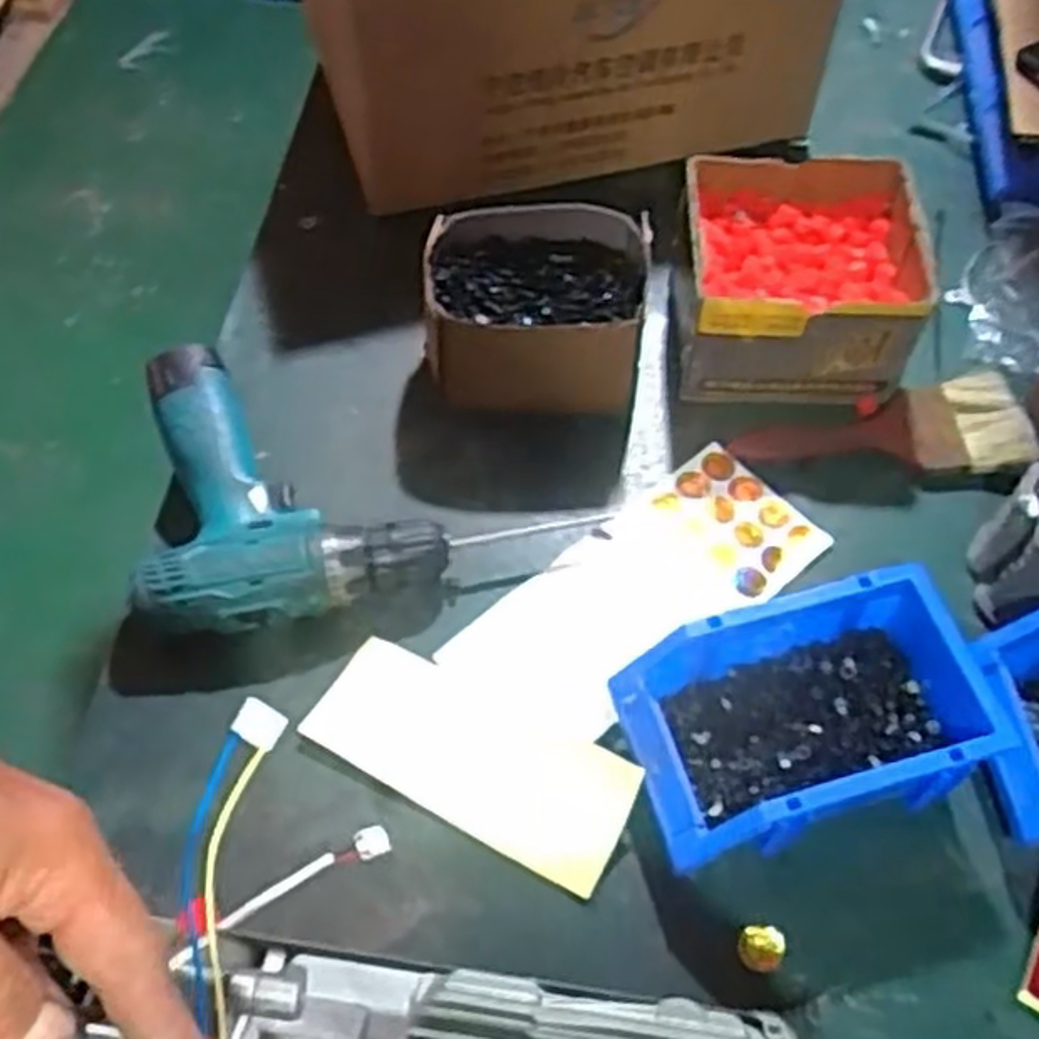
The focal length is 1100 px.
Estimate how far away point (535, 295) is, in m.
0.70
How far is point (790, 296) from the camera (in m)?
0.71
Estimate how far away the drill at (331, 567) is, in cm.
70.2
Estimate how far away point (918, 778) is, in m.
0.56
